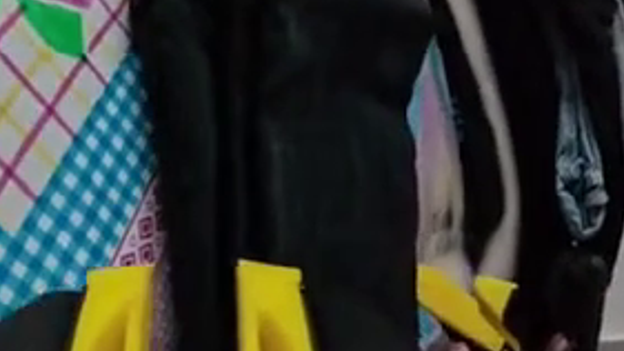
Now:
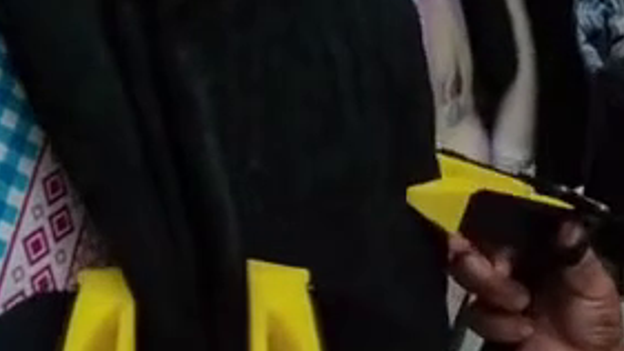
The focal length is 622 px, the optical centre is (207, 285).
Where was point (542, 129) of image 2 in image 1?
[521, 265]
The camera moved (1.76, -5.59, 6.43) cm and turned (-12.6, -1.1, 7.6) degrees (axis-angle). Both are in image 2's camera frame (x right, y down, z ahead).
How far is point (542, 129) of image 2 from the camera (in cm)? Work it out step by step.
Match in image 1: (521, 265)
Lens distortion: too large to triangulate
Estimated depth ≈ 60.0 cm
